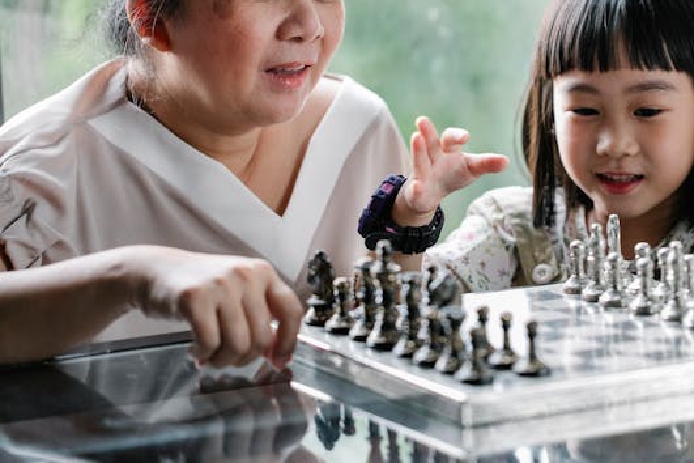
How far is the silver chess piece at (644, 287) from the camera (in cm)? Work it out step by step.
Endpoints: (645, 257), (640, 315)
Physical span ≈ 4.1 cm
Apparent span = √((645 − 640)² + (315 − 257)²) = 58 px
Focal length ≈ 2240 px
Distance from the camera = focal length × physical span / apparent span = 2240 × 4.1 / 58 = 158.3 cm
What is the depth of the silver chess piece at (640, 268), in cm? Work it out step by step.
Endpoints: (646, 243), (638, 298)
Physical span ≈ 4.0 cm
Apparent span = √((646 − 638)² + (298 − 243)²) = 56 px
Distance from the camera = focal length × physical span / apparent span = 2240 × 4.0 / 56 = 160.0 cm
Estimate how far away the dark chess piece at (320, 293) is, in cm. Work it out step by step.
Endpoints: (321, 251), (319, 326)
Physical span ≈ 5.2 cm
Apparent span = √((321 − 319)² + (326 − 251)²) = 75 px
Distance from the camera = focal length × physical span / apparent span = 2240 × 5.2 / 75 = 155.3 cm
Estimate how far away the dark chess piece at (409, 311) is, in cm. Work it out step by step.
Endpoints: (416, 273), (406, 359)
Physical span ≈ 5.6 cm
Apparent span = √((416 − 406)² + (359 − 273)²) = 87 px
Distance from the camera = focal length × physical span / apparent span = 2240 × 5.6 / 87 = 144.2 cm
